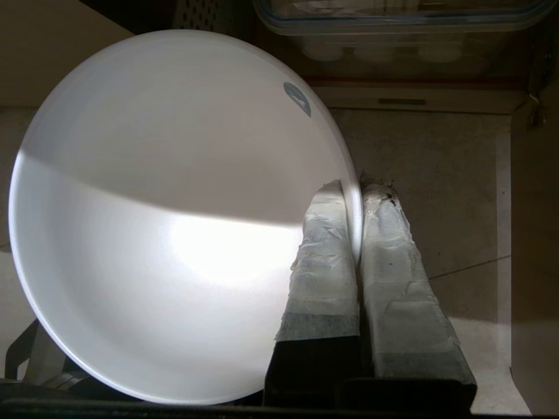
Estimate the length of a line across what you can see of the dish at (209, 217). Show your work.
Actual span ≈ 11.7 cm
Edge pixels: (8, 217), (364, 217)
Apparent span = 364 − 8 = 356 px
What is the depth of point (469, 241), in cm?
63.5
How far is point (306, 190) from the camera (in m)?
0.151
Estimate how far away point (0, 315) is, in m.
0.856
